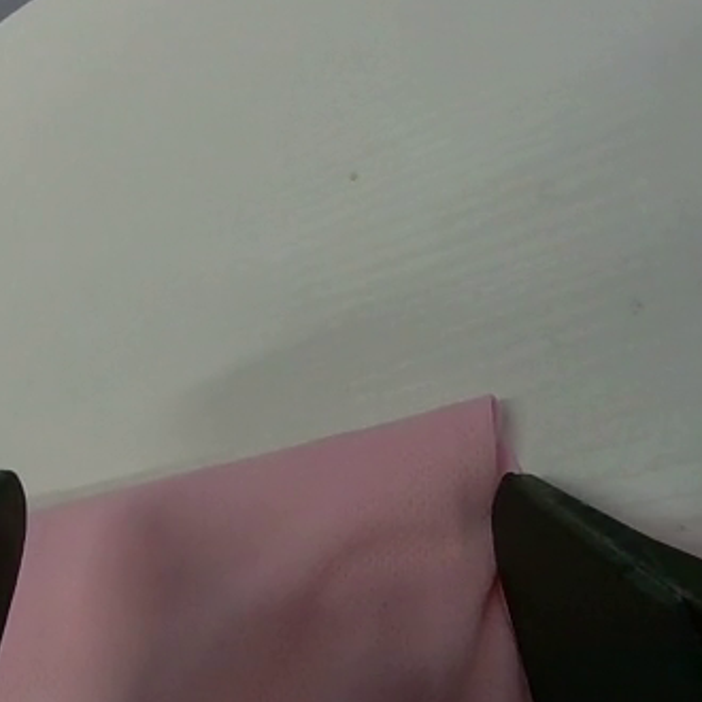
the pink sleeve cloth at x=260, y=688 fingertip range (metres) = 0.041
